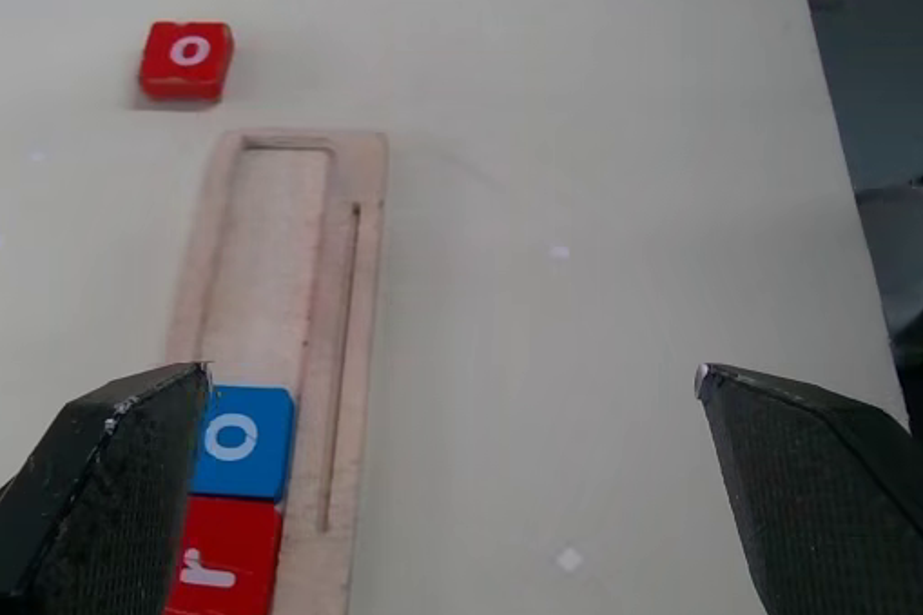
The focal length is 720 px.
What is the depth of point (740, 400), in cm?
9.0
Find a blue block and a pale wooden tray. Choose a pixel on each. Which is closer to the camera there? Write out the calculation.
Blue block: pixel (247, 432), depth ≈ 19.3 cm
Pale wooden tray: pixel (278, 278), depth ≈ 22.0 cm
Compare the depths: 19.3 < 22.0
Closer: blue block
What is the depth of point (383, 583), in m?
0.182
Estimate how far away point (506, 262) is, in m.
0.224
